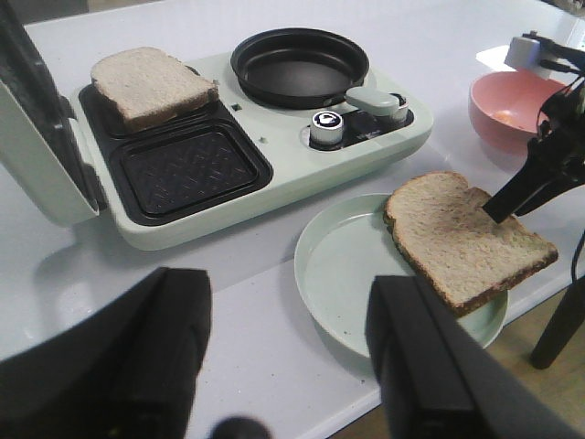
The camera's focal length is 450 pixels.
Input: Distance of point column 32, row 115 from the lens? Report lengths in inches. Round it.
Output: around 13 in
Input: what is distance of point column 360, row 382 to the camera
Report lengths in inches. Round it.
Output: around 14 in
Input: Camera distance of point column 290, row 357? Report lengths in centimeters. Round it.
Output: around 36 cm
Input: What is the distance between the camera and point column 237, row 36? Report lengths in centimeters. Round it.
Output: around 76 cm
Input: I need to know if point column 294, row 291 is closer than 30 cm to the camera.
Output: no
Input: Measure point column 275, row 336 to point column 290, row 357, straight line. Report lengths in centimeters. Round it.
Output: around 2 cm
